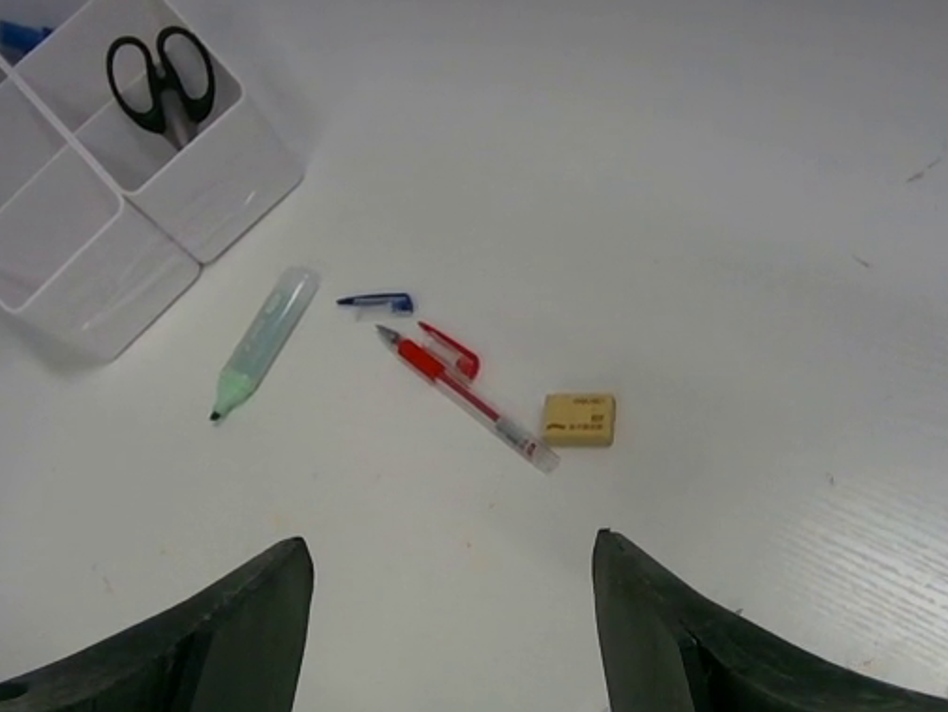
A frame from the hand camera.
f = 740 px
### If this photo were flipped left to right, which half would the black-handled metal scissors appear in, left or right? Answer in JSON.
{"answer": "right"}

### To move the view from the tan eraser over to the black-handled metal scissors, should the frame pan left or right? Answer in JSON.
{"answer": "left"}

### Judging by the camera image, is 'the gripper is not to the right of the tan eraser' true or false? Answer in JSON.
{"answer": "true"}

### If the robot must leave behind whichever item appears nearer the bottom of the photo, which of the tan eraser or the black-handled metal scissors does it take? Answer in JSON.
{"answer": "the black-handled metal scissors"}

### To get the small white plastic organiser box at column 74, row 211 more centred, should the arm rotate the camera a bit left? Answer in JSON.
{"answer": "yes"}

